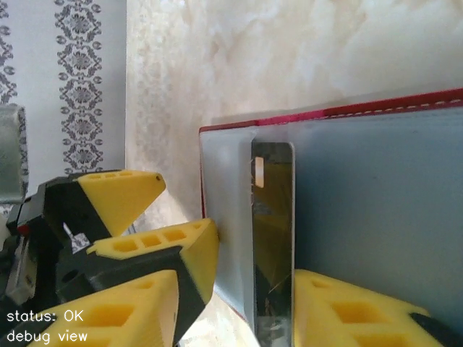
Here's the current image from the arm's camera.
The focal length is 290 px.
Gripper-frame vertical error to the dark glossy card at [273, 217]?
Approximately 1.5 centimetres up.
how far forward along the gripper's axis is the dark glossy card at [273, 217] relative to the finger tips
Looks like 1.7 centimetres.
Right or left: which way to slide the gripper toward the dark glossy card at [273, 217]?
Going by the photo, right.
